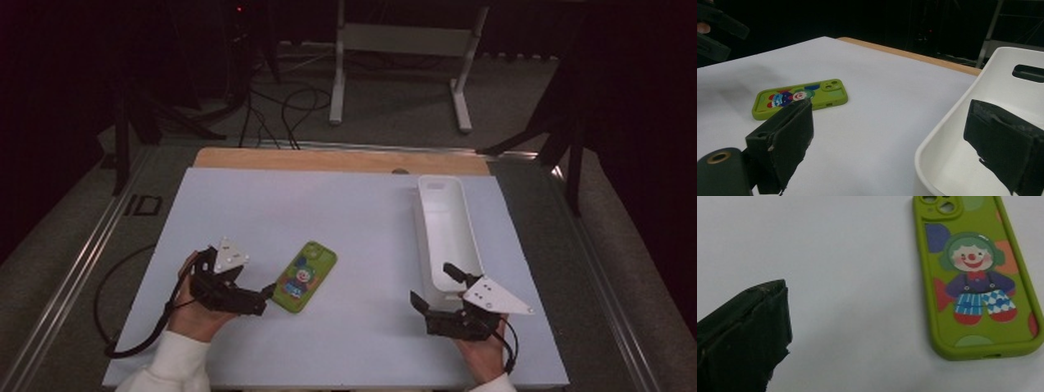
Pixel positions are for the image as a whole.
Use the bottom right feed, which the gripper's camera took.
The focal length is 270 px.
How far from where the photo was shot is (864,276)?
8.35 inches

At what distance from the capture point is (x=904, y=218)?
23.2 centimetres

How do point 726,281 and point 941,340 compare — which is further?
point 726,281

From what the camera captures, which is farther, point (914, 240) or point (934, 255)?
point (914, 240)

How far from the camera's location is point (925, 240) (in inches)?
8.10

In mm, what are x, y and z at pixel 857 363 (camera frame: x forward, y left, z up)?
(184, 8, -46)

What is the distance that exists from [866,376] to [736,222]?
0.614 ft

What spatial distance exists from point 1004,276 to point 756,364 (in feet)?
0.558

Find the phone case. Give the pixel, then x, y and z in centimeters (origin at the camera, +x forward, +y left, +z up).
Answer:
(976,267), at (19.0, -7.9, 1.9)

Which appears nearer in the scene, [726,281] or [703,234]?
[726,281]

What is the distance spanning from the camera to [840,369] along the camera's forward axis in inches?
7.22

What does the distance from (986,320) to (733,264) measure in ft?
0.677

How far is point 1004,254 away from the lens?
0.630 feet

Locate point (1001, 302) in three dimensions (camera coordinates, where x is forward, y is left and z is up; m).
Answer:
(0.176, -0.090, -0.006)

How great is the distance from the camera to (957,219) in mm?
212

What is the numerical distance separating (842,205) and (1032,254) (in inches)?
6.69

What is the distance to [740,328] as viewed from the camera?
0.068 meters

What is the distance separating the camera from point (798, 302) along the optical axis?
8.27 inches
